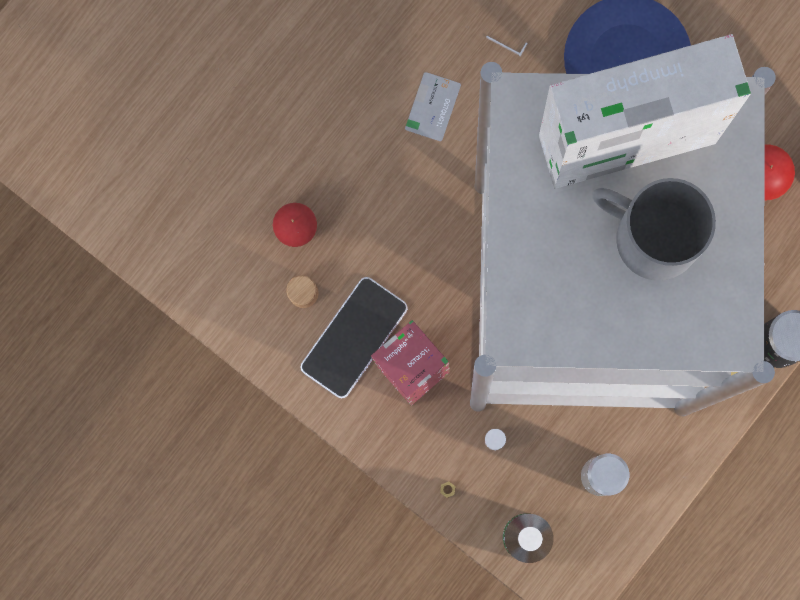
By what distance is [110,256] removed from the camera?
2.466 metres

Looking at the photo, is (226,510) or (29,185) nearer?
(29,185)

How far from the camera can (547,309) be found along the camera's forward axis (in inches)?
70.43

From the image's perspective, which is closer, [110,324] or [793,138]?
[793,138]

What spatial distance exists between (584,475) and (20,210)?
1.333 m

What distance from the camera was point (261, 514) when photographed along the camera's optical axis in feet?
10.311

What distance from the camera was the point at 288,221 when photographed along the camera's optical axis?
7.901ft

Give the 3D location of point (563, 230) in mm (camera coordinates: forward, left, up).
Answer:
(1798, -164, 70)

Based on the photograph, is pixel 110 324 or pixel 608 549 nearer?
pixel 608 549

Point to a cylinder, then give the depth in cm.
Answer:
[302,291], 241.2 cm

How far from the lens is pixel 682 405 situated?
232.9 centimetres

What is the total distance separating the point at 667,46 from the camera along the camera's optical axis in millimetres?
2468

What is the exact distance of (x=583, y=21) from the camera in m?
2.469

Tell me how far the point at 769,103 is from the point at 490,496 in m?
0.660

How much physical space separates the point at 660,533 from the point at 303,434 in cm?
92.1

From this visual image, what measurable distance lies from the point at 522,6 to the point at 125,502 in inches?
47.37

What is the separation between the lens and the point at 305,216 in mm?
2413

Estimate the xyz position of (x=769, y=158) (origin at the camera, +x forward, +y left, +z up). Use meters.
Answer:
(2.384, -0.491, 0.188)

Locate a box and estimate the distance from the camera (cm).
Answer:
[642,111], 158.4 cm
